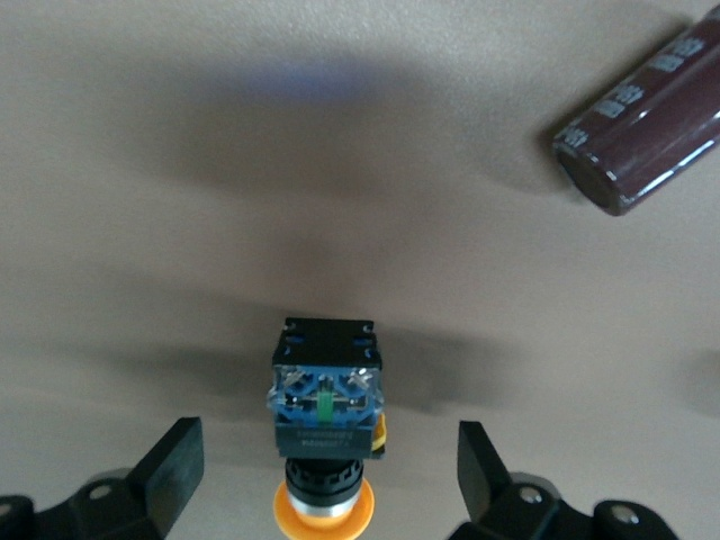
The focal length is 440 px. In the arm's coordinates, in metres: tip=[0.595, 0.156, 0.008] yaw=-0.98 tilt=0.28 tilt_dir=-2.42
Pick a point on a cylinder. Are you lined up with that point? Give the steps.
Cylinder: pixel (641, 131)
Going straight down, the gripper lands at: (334, 430)
Gap right in the image ~ 0.082 m
Gap up in the image ~ 0.109 m
Image right, in the arm's axes = (cos(yaw), sin(yaw)) = (cos(-0.98), sin(-0.98)) = (0.557, -0.830)
Image up, in the arm's axes = (-sin(yaw), cos(yaw)) = (0.830, 0.557)
Move = gap right * image right + gap up * image up = 0.082 * (0.557, -0.830) + 0.109 * (0.830, 0.557) = (0.136, -0.007) m
New position = tip + move = (0.595, 0.156) + (0.136, -0.007) = (0.731, 0.149) m
Distance to move = sqrt(0.136**2 + (-0.007)**2) = 0.136 m
Lined up (within 0.02 m)? 0.136 >= 0.02, so no
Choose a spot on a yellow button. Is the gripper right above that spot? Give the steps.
Yellow button: pixel (326, 401)
Going straight down, the gripper lands at: (334, 430)
Gap right in the image ~ -0.002 m
Gap up in the image ~ 0.028 m
Image right, in the arm's axes = (cos(yaw), sin(yaw)) = (cos(-0.98), sin(-0.98)) = (0.557, -0.830)
Image up, in the arm's axes = (-sin(yaw), cos(yaw)) = (0.830, 0.557)
Move = gap right * image right + gap up * image up = -0.002 * (0.557, -0.830) + 0.028 * (0.830, 0.557) = (0.022, 0.017) m
New position = tip + move = (0.595, 0.156) + (0.022, 0.017) = (0.617, 0.173) m
Distance to move = sqrt(0.022**2 + 0.017**2) = 0.028 m
Lined up (within 0.02 m)? 0.028 >= 0.02, so no
